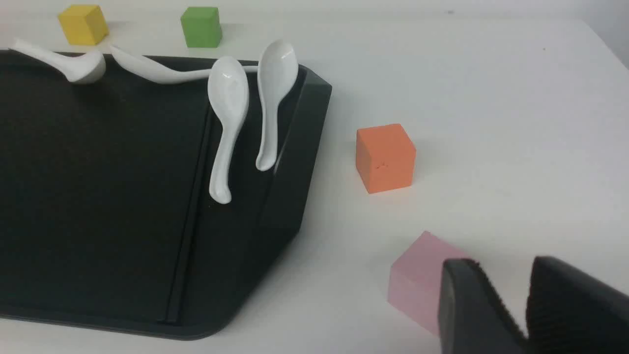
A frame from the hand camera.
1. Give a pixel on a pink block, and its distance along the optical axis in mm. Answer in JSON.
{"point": [417, 280], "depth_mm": 232}
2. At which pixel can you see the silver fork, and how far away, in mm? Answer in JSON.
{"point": null, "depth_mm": null}
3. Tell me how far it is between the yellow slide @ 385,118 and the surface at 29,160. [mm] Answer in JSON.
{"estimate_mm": null}
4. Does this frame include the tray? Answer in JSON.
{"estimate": true}
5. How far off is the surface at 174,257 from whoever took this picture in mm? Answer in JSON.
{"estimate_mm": 276}
